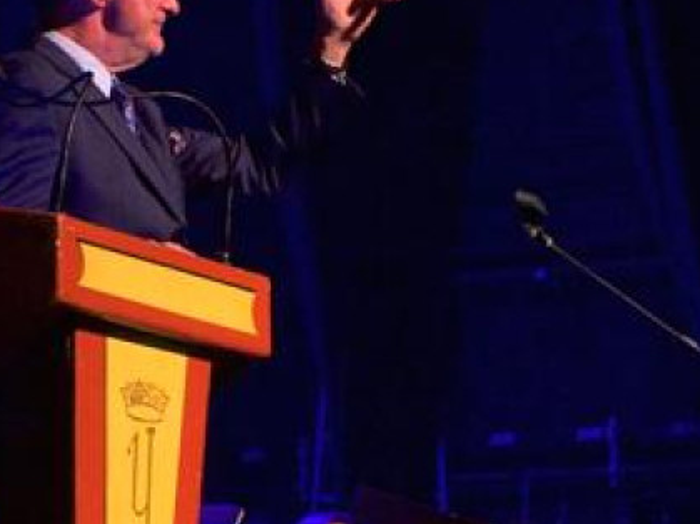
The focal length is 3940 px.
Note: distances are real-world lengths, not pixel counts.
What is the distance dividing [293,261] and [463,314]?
7.23 feet

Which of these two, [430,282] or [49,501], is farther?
[430,282]

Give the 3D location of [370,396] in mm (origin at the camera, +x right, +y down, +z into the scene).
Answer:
(76, 509, 14927)

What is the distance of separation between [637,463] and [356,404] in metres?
1.45

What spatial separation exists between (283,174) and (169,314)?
1765 millimetres

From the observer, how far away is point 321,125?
5973 millimetres

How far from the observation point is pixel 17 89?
17.3 feet

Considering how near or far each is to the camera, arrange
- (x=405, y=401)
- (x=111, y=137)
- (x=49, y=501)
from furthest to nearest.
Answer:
(x=405, y=401) > (x=111, y=137) > (x=49, y=501)

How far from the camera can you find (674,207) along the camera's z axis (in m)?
14.7

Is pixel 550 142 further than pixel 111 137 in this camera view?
Yes

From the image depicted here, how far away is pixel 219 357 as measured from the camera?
4541 millimetres

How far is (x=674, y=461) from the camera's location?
15.7 metres

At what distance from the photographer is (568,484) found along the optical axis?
15.9 m

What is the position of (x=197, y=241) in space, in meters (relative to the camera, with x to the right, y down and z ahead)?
(-0.55, -0.08, 14.30)

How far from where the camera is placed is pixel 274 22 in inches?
573

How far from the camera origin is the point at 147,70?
48.1ft

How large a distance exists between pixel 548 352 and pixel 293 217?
7.89ft

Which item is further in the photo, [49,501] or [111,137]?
[111,137]

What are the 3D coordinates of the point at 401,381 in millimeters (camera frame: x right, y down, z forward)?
(198, 456, 15062)

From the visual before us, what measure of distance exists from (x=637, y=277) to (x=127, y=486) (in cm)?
1269

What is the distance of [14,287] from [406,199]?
11174 mm

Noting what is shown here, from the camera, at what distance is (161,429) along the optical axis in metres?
4.31

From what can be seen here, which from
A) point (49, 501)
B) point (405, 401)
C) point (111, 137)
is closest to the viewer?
point (49, 501)
